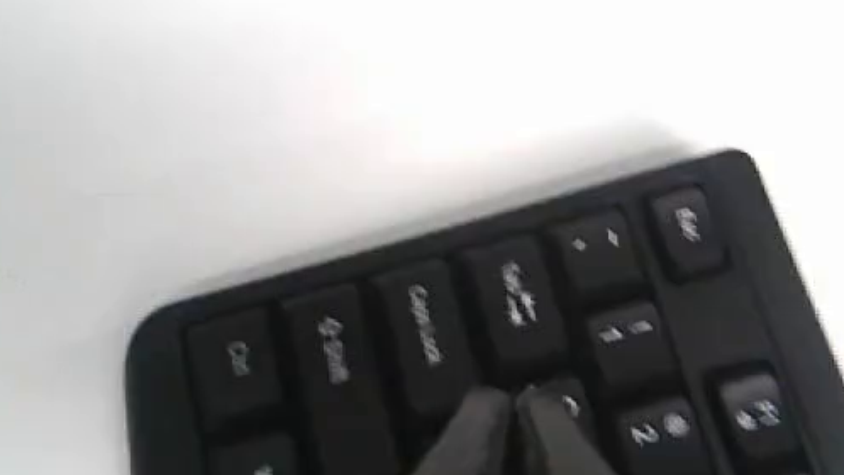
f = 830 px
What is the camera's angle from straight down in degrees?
approx. 18 degrees
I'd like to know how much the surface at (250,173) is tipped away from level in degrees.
approx. 0 degrees
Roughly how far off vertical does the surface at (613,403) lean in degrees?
approx. 84 degrees
